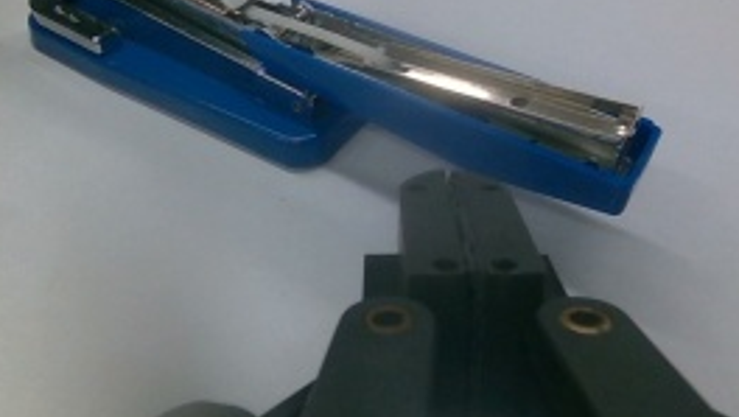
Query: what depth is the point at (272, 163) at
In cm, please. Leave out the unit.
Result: 18.3
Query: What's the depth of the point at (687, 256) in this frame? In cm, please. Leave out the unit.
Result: 15.7
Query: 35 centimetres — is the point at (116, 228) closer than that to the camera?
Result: yes
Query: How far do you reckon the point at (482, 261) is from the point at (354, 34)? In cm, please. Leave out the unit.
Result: 11.1
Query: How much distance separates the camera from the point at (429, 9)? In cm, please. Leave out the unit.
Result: 23.5
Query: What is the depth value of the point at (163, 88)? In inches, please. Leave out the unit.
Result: 7.6
